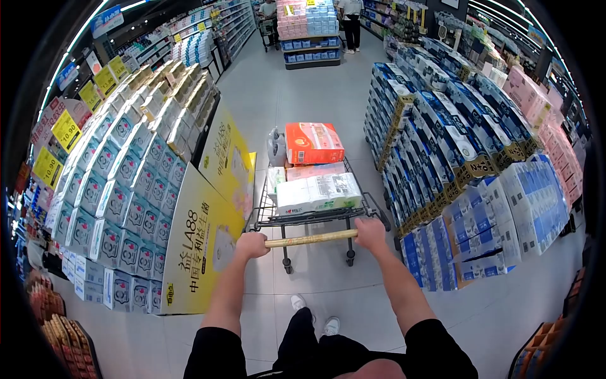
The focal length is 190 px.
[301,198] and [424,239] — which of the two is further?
[424,239]

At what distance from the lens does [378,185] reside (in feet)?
5.880

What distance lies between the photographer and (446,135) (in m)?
0.686

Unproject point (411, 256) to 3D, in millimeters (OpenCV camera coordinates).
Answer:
(751, 459, 1134)

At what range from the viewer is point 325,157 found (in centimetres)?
98.6

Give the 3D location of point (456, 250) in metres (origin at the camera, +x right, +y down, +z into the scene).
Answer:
(0.747, 0.297, 0.687)

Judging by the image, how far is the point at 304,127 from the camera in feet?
3.526

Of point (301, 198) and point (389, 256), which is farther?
point (301, 198)

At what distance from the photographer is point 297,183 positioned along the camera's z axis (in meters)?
0.869

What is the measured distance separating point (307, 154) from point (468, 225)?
2.776ft

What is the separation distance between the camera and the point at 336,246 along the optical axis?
151.3cm

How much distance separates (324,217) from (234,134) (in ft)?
4.368

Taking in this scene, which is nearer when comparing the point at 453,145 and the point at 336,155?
the point at 453,145

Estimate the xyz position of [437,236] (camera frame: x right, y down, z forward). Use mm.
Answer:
(705, 243, 810)

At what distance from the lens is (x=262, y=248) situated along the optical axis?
577 millimetres

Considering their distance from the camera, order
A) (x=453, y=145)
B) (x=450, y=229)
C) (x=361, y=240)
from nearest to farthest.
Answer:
(x=361, y=240) < (x=453, y=145) < (x=450, y=229)

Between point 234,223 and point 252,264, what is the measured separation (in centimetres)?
38.0

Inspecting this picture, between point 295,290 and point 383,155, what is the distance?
1.318 m

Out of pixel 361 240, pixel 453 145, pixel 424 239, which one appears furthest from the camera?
pixel 424 239

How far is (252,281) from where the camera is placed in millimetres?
1426

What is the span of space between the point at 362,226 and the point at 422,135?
731mm

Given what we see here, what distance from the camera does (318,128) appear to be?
1080 millimetres

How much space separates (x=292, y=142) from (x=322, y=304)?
1230mm
